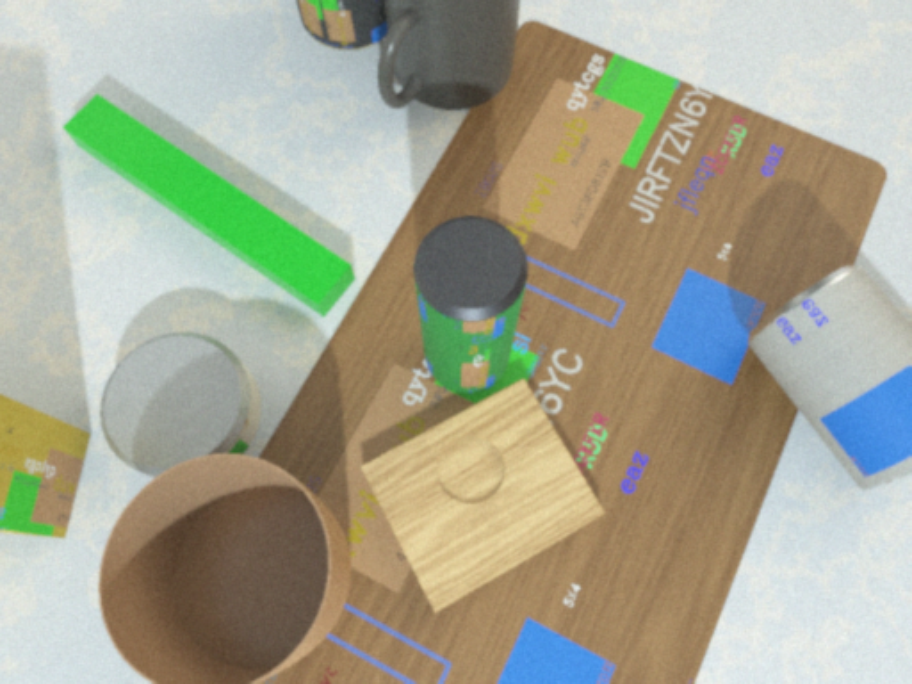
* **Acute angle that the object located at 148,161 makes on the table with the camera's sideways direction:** 36 degrees
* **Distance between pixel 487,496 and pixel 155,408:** 19cm
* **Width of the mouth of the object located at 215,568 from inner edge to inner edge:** 10cm
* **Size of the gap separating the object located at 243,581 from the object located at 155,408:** 1cm
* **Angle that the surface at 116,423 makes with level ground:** 1 degree
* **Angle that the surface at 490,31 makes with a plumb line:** 0 degrees
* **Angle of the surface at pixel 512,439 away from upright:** 90 degrees
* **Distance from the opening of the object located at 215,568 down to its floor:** 9cm
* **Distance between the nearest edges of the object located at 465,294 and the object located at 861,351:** 14cm
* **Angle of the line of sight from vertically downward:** 19 degrees
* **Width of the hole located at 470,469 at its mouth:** 4cm
